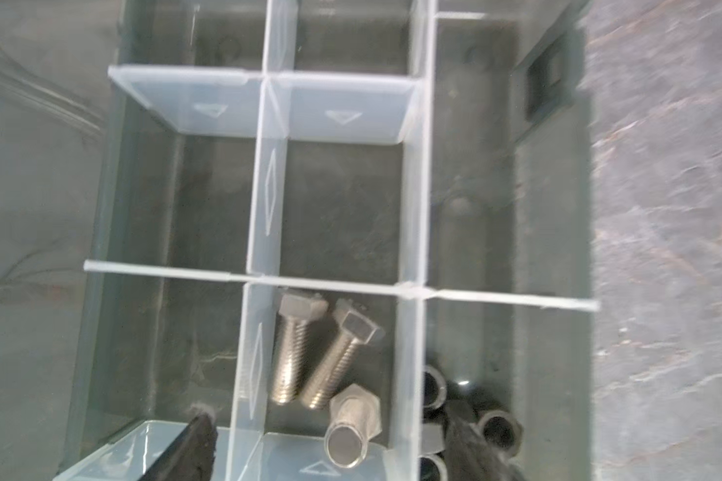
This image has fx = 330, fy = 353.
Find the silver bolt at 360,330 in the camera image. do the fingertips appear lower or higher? lower
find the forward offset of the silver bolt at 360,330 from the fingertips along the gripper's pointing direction approximately 5.8 cm
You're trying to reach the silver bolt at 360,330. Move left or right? right
